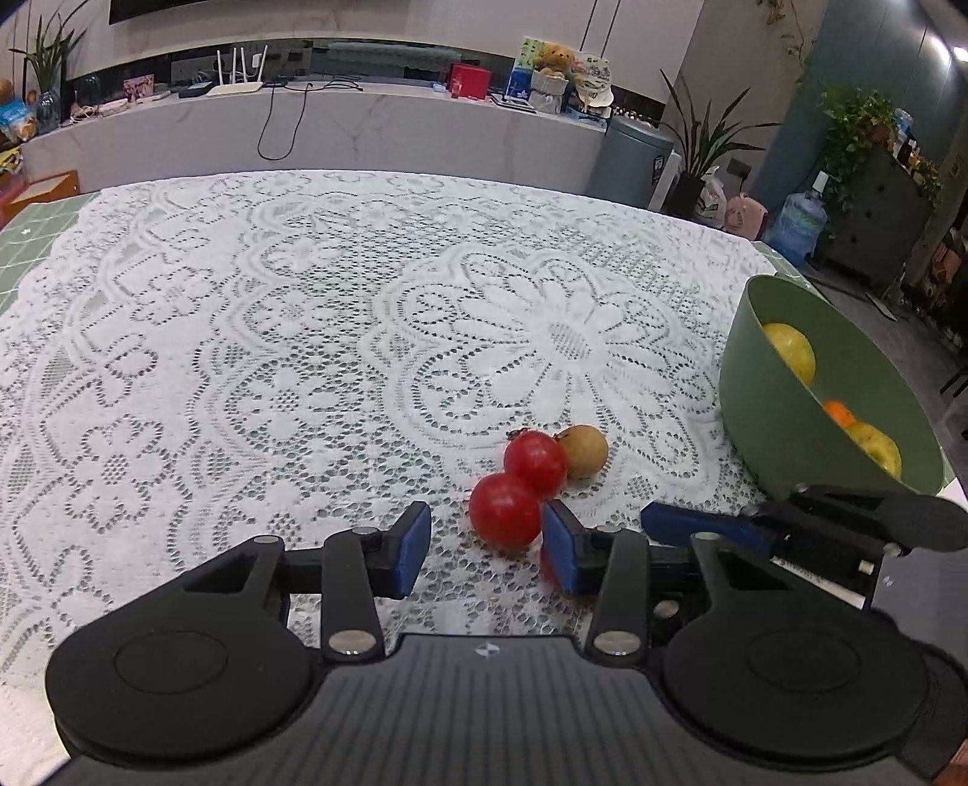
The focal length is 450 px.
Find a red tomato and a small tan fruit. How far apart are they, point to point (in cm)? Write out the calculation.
Red tomato: at (506, 508), depth ~ 17.3 cm
Small tan fruit: at (586, 446), depth ~ 20.8 cm
Difference across the image ~ 4.4 cm
Depth difference = 20.8 - 17.3 = 3.5 cm
Distance = sqrt(difference across the image**2 + depth difference**2) = sqrt(4.4**2 + 3.5**2) = 5.6 cm
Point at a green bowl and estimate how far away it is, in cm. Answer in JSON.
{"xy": [781, 429], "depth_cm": 20.1}
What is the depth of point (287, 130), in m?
1.238
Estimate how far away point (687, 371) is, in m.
0.307
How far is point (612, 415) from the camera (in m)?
0.258
